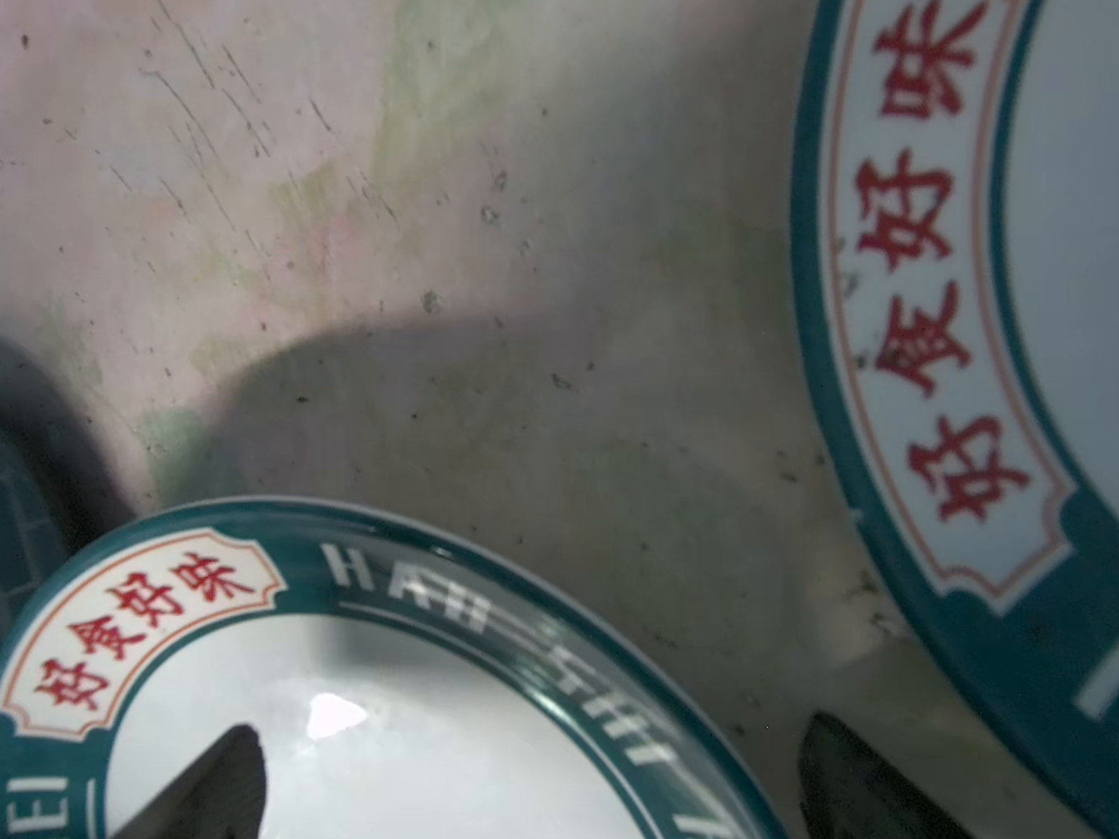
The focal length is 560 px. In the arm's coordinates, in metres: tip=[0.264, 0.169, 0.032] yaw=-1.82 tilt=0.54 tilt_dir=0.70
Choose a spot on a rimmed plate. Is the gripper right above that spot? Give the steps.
Rimmed plate: at (489, 760)
Going straight down, the gripper lands at: (537, 716)
Offset right in the image ~ -0.012 m
Offset up in the image ~ -0.014 m
Image right, in the arm's axes = (cos(yaw), sin(yaw)) = (cos(-1.82), sin(-1.82)) = (-0.247, -0.969)
Image up, in the arm's axes = (-sin(yaw), cos(yaw)) = (0.969, -0.247)
Move = offset right * image right + offset up * image up = -0.012 * (-0.247, -0.969) + (-0.014) * (0.969, -0.247) = (-0.011, 0.015) m
Target = tip + move = (0.264, 0.169) + (-0.011, 0.015) = (0.253, 0.184) m
Distance to move = sqrt((-0.011)**2 + 0.015**2) = 0.019 m
Lined up (within 0.02 m)? 0.019 < 0.02, so yes
